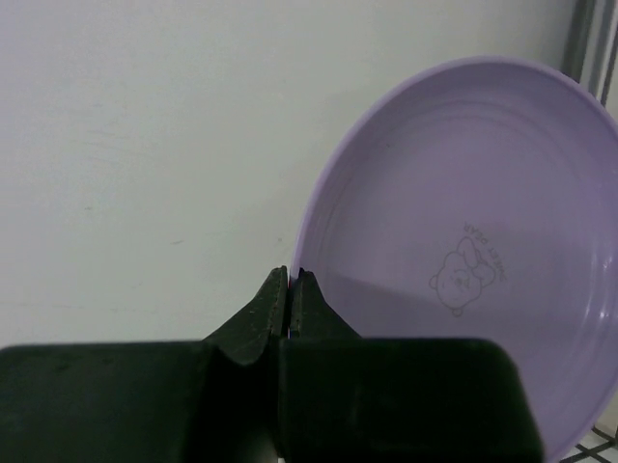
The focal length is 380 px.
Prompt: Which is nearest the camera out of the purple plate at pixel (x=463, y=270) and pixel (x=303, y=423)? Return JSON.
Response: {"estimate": "pixel (x=303, y=423)"}

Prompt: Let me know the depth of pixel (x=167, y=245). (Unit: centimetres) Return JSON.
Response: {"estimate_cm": 29.2}

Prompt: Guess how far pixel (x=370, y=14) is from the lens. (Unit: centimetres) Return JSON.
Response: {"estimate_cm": 34.2}

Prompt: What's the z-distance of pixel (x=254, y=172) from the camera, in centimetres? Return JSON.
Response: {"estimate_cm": 31.4}

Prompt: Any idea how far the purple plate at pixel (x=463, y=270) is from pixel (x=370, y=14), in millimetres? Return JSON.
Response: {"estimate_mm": 275}

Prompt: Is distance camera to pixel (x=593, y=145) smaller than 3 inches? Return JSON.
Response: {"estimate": false}

